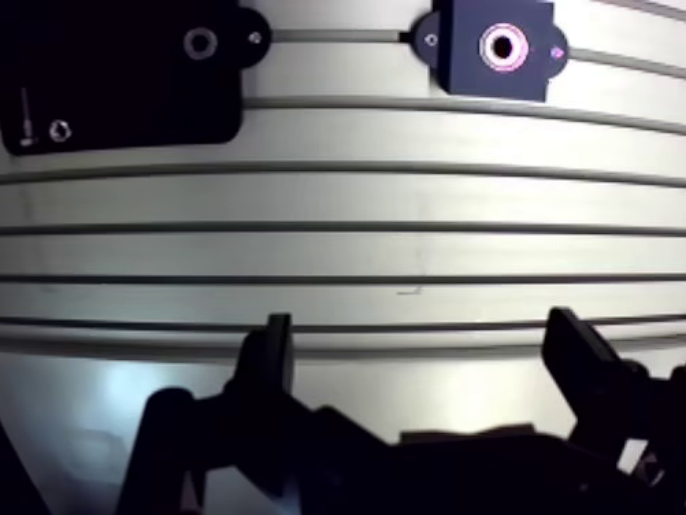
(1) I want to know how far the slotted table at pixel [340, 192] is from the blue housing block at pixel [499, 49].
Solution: 0.16m
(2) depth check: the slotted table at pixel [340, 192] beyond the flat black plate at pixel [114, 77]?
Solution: yes
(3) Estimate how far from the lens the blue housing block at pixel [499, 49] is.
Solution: 0.34m
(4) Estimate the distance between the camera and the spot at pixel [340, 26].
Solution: 0.34m
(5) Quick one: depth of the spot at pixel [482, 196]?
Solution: 0.41m
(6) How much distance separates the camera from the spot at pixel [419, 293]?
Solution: 0.45m
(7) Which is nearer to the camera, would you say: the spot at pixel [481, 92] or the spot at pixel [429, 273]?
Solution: the spot at pixel [481, 92]
